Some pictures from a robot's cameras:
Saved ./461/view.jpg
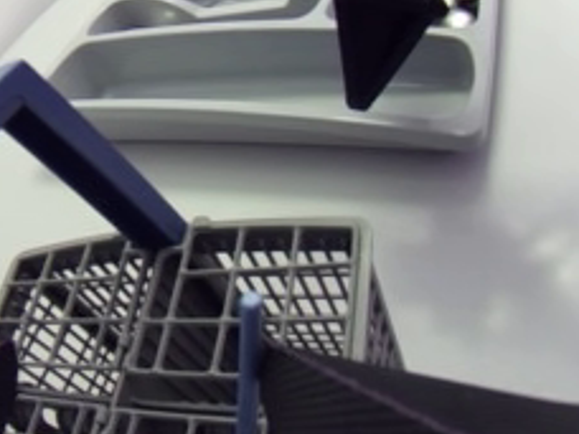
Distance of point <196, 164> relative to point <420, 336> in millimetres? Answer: 210 mm
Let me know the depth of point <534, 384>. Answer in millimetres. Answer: 240 mm
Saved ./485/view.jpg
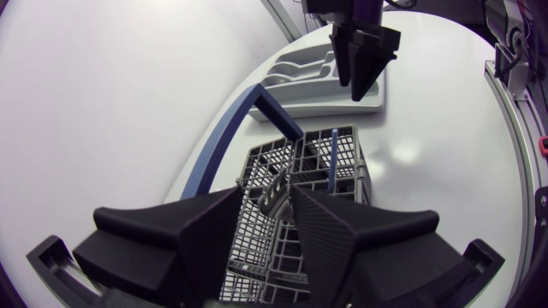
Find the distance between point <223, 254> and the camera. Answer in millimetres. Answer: 77 mm
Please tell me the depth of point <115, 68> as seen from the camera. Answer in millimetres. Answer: 471 mm
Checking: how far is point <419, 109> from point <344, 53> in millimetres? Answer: 177 mm
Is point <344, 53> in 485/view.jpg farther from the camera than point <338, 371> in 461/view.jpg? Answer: yes
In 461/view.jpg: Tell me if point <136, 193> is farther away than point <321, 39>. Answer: no
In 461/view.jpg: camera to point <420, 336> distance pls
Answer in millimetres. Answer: 275 mm
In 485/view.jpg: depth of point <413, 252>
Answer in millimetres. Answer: 32 mm
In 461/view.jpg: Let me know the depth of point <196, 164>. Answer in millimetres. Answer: 407 mm
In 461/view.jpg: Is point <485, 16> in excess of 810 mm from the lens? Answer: no
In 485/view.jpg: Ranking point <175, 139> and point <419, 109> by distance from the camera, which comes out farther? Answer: point <175, 139>
